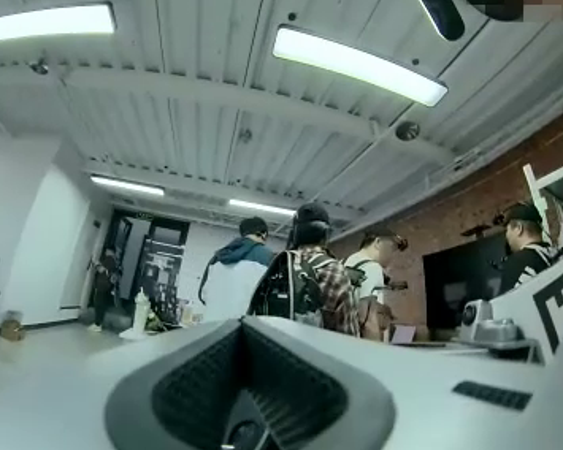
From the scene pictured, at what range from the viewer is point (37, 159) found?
2.155m

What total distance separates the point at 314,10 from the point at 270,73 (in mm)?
666

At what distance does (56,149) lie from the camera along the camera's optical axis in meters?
2.313

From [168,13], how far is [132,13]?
0.296 m

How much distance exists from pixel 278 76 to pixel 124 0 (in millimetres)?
1383

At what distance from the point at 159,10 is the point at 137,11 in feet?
0.601

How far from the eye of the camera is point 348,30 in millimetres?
1419

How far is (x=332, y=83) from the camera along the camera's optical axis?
191.1 centimetres

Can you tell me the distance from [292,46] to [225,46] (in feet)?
2.242

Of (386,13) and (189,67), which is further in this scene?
(189,67)

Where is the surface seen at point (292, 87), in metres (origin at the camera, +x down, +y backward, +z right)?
(-1.236, -1.973, 0.132)

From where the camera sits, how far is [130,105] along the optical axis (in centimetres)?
207.9

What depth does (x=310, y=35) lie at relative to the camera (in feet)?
3.783

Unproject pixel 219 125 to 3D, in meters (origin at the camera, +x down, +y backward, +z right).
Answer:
(-1.125, -2.490, -0.681)

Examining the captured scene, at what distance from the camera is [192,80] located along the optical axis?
1.794 meters

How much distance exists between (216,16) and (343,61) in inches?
37.69

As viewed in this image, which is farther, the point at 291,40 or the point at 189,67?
the point at 189,67

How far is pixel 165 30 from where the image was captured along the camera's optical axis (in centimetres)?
134.3

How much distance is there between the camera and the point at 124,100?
2004mm

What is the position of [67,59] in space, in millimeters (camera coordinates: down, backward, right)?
(-1542, -1364, -1957)

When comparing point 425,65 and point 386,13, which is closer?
point 386,13
